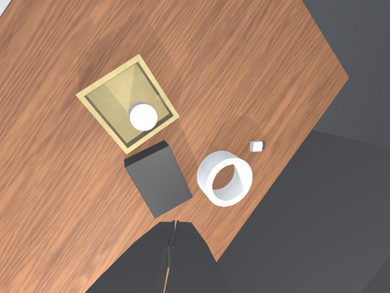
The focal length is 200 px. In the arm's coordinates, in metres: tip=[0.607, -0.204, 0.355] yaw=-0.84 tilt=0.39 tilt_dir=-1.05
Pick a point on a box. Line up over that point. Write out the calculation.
Box: pixel (158, 178)
Going straight down, the gripper lands at: (132, 123)
Gap right in the image ≈ 0.032 m
Gap up in the image ≈ -0.090 m
Image right, in the arm's axes = (cos(yaw), sin(yaw)) = (cos(-0.84), sin(-0.84)) = (0.667, -0.745)
Image up, in the arm's axes = (-sin(yaw), cos(yaw)) = (0.745, 0.667)
Move = gap right × image right + gap up × image up = 0.032 × (0.667, -0.745) + (-0.090) × (0.745, 0.667) = (-0.046, -0.084) m
Target = tip + move = (0.607, -0.204) + (-0.046, -0.084) = (0.561, -0.288) m
Length of the move = √((-0.046)² + (-0.084)²) = 0.096 m
Lined up before the move (within 0.02 m)? 0.096 ≥ 0.02, so no
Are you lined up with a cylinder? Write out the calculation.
Cylinder: pixel (143, 116)
Going straight down, the gripper lands at: (132, 123)
Gap right in the image ≈ 0.013 m
Gap up in the image ≈ 0.018 m
Image right, in the arm's axes = (cos(yaw), sin(yaw)) = (cos(-0.84), sin(-0.84)) = (0.667, -0.745)
Image up, in the arm's axes = (-sin(yaw), cos(yaw)) = (0.745, 0.667)
Move = gap right × image right + gap up × image up = 0.013 × (0.667, -0.745) + 0.018 × (0.745, 0.667) = (0.022, 0.002) m
Target = tip + move = (0.607, -0.204) + (0.022, 0.002) = (0.629, -0.202) m
Length of the move = √(0.022² + 0.002²) = 0.022 m
Lined up (within 0.02 m)? 0.022 ≥ 0.02, so no
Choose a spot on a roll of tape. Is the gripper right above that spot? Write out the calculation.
Roll of tape: pixel (234, 186)
Going straight down, the gripper lands at: (132, 123)
Gap right in the image ≈ 0.194 m
Gap up in the image ≈ -0.143 m
Image right, in the arm's axes = (cos(yaw), sin(yaw)) = (cos(-0.84), sin(-0.84)) = (0.667, -0.745)
Image up, in the arm's axes = (-sin(yaw), cos(yaw)) = (0.745, 0.667)
Move = gap right × image right + gap up × image up = 0.194 × (0.667, -0.745) + (-0.143) × (0.745, 0.667) = (0.023, -0.240) m
Target = tip + move = (0.607, -0.204) + (0.023, -0.240) = (0.630, -0.444) m
Length of the move = √(0.023² + (-0.240)²) = 0.241 m
Lined up (within 0.02 m)? 0.241 ≥ 0.02, so no
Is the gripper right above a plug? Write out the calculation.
Plug: pixel (256, 146)
Going straight down, the gripper lands at: (132, 123)
Gap right in the image ≈ 0.248 m
Gap up in the image ≈ -0.063 m
Image right, in the arm's axes = (cos(yaw), sin(yaw)) = (cos(-0.84), sin(-0.84)) = (0.667, -0.745)
Image up, in the arm's axes = (-sin(yaw), cos(yaw)) = (0.745, 0.667)
Move = gap right × image right + gap up × image up = 0.248 × (0.667, -0.745) + (-0.063) × (0.745, 0.667) = (0.118, -0.227) m
Target = tip + move = (0.607, -0.204) + (0.118, -0.227) = (0.725, -0.431) m
Length of the move = √(0.118² + (-0.227)²) = 0.256 m
Lined up (within 0.02 m)? 0.256 ≥ 0.02, so no
